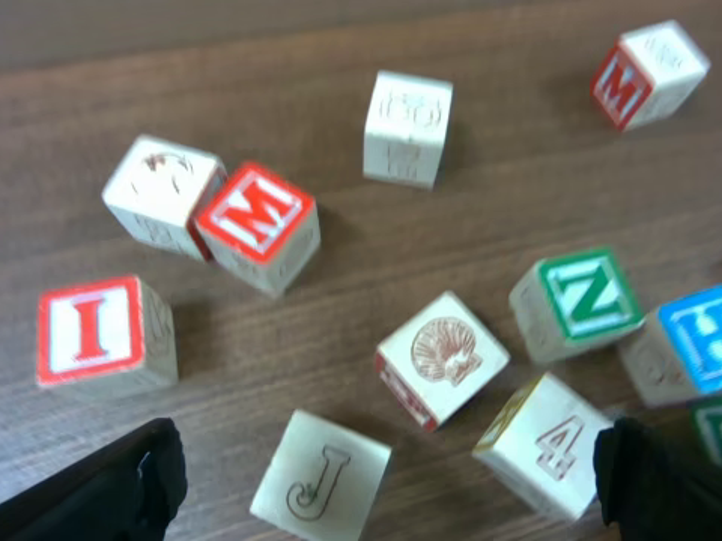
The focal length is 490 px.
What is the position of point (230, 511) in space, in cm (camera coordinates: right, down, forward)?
(-4.1, 7.7, 15.8)

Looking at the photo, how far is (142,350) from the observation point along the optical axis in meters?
0.148

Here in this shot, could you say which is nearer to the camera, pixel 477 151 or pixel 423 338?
pixel 423 338

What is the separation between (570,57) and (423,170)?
0.377 ft

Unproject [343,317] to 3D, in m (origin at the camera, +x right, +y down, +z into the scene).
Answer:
(-0.006, 0.018, 0.184)

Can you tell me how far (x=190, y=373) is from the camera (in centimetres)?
17.5

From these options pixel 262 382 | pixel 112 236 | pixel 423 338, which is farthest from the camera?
pixel 112 236

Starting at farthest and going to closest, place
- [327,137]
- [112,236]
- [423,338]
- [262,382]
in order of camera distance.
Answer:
1. [327,137]
2. [112,236]
3. [262,382]
4. [423,338]

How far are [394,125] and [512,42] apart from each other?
109 millimetres

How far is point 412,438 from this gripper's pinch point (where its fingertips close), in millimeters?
76

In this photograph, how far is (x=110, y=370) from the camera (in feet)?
0.478

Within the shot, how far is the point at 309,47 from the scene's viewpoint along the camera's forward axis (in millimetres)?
238

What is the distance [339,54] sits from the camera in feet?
0.777

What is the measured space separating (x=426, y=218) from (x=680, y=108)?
0.145 metres

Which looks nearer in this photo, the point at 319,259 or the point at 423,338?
the point at 423,338

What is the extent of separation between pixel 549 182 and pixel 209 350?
155 millimetres

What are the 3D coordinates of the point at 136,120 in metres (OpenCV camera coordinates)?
(-0.097, -0.065, 0.219)

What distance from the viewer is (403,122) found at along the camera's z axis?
0.594 ft

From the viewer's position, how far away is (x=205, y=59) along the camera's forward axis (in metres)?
0.234

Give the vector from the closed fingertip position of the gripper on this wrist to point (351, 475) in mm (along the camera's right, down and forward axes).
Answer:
(-9, 22, 39)

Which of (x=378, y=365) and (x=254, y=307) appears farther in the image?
(x=254, y=307)

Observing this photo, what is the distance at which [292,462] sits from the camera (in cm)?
13.5

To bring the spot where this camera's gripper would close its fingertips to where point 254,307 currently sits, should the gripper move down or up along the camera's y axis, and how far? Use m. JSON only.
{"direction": "up", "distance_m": 0.020}

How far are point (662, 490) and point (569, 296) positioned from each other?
8.7 cm

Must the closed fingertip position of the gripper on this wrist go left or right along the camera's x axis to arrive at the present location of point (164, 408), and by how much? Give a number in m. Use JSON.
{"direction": "left", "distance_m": 0.073}

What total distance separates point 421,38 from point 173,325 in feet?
0.586

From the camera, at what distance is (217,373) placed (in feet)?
0.575
